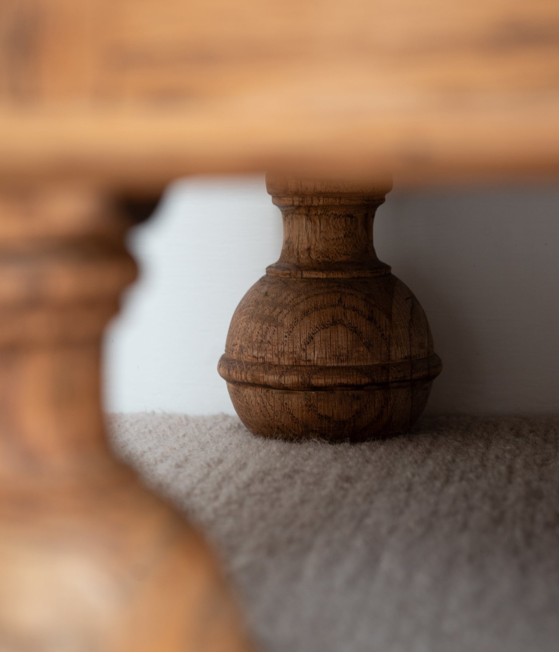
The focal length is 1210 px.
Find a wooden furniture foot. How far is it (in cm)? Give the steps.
Position in the image: (329, 326)
Opposite edges: (327, 184), (329, 440)
Size in the image = √((329 − 327)² + (440 − 184)²) = 256 px
True size ≈ 12.0 cm
Distance = focal length × true size / size in the image = 1210 × 12.0 / 256 = 56.7 cm
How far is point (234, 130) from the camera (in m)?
0.28
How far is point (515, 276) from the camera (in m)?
0.66
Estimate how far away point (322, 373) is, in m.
0.55
